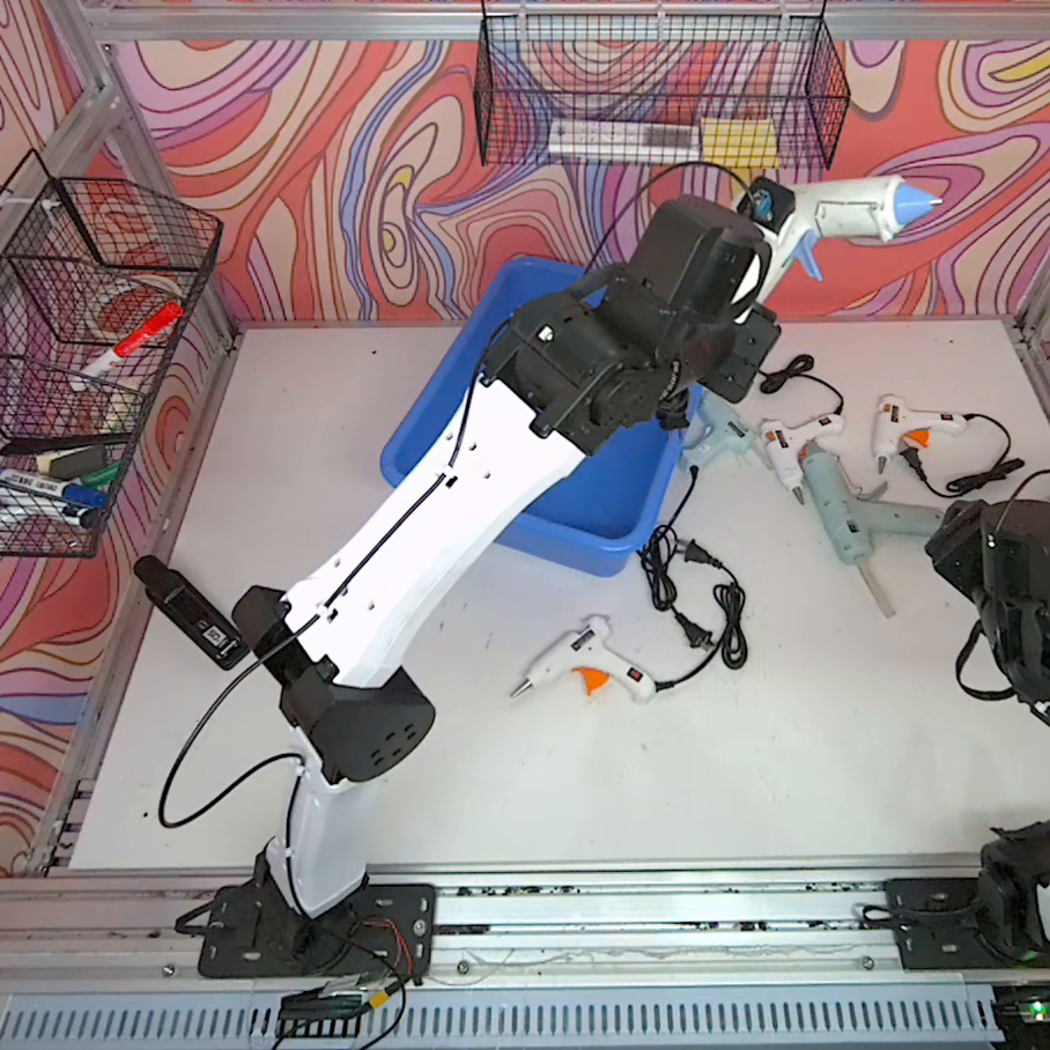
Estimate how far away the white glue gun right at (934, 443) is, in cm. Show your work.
Edges: (872, 428), (995, 458)
True size ≈ 16.1 cm
Size in pixels = √((995 − 872)² + (458 − 428)²) = 127 px
Focal length ≈ 850 px
Distance from the camera = focal length × true size ÷ size in pixels = 850 × 16.1 ÷ 127 = 107.8 cm
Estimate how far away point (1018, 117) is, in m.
1.03
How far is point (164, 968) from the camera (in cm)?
72.9
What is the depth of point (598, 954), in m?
0.74
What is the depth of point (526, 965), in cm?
73.3
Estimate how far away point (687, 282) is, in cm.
47.9
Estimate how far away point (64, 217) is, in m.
0.84
